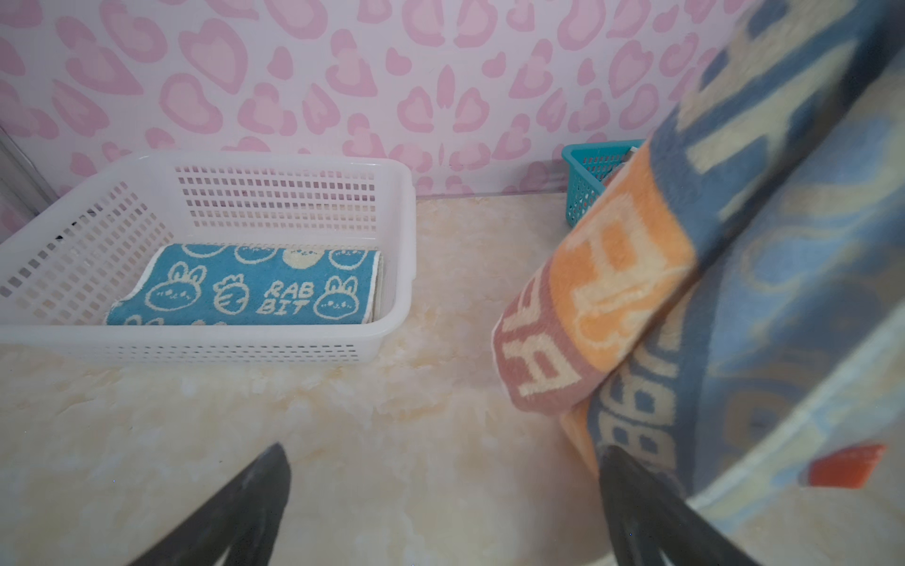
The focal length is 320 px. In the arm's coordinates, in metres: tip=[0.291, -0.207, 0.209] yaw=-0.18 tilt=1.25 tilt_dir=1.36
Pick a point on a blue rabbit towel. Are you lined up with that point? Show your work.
Blue rabbit towel: pixel (202, 284)
Spot straight below the gripper: (417, 561)
Error right in the image ≈ -0.256 m
Error up in the image ≈ 0.231 m
Image right, in the arm's axes = (cos(yaw), sin(yaw)) = (cos(-0.18), sin(-0.18)) = (0.984, -0.179)
Image up, in the arm's axes = (-sin(yaw), cos(yaw)) = (0.179, 0.984)
Move = error right · image right + error up · image up = -0.256 · (0.984, -0.179) + 0.231 · (0.179, 0.984) = (-0.211, 0.273) m
Target = tip + move = (0.291, -0.207) + (-0.211, 0.273) = (0.080, 0.066) m
Length of the move = √((-0.211)² + 0.273²) = 0.345 m
Lined up (within 0.02 m)? 0.345 ≥ 0.02, so no
